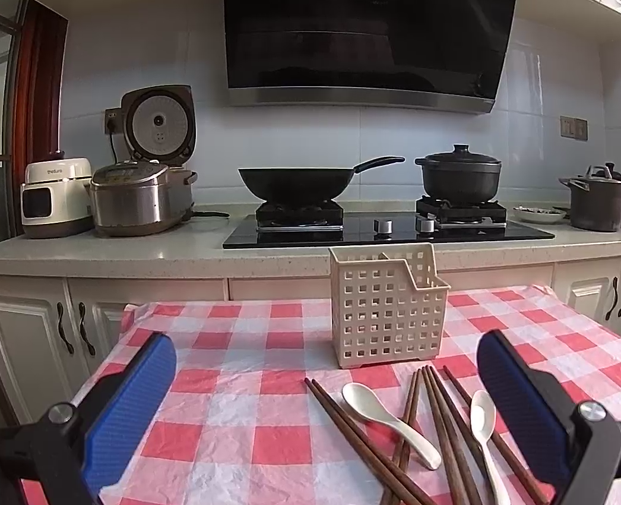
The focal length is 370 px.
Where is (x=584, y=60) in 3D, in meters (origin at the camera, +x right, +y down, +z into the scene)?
(1.242, -0.857, 1.149)

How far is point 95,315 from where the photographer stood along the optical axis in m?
0.700

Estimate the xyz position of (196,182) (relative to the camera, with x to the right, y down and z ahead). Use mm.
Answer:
(-393, -236, 1208)

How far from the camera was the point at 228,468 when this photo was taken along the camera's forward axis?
0.288 metres

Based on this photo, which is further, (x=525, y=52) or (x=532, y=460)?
(x=525, y=52)

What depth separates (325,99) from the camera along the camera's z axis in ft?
3.548

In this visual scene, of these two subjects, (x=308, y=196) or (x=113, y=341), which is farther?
(x=308, y=196)

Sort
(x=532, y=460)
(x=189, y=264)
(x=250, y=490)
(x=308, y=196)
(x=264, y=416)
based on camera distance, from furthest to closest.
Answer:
(x=308, y=196) > (x=189, y=264) > (x=264, y=416) > (x=250, y=490) > (x=532, y=460)

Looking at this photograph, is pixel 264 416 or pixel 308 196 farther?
pixel 308 196

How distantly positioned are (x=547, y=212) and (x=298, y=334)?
0.910m

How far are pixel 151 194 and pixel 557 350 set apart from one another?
3.018ft

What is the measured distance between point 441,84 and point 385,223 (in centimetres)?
60.9

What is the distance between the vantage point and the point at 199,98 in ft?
3.741

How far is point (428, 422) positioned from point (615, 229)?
0.966m

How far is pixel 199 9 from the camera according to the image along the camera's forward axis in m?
1.056

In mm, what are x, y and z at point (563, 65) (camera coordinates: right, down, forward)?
(1095, -800, 1158)

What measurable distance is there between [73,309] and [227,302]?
37.3 centimetres

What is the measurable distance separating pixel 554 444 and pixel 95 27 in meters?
1.602

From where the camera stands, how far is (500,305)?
2.071 feet

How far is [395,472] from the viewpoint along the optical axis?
265 millimetres

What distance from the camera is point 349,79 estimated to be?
3.402 ft

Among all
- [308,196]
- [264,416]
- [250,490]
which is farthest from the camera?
[308,196]

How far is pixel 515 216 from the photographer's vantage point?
1.072m
